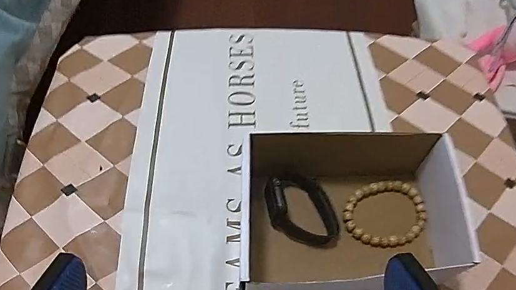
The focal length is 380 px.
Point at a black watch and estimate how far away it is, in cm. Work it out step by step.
Position in the image: (277, 186)
Opposite edges: (293, 174), (310, 246)
Span in pixels = √((310 − 293)² + (246 − 174)²) = 74 px
Actual span ≈ 6.8 cm
Distance = focal length × actual span / span in pixels = 380 × 6.8 / 74 = 34.9 cm
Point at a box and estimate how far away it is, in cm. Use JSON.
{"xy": [277, 264], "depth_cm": 31.7}
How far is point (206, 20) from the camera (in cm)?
117.6
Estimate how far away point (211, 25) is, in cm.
116.3
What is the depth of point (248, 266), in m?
0.249
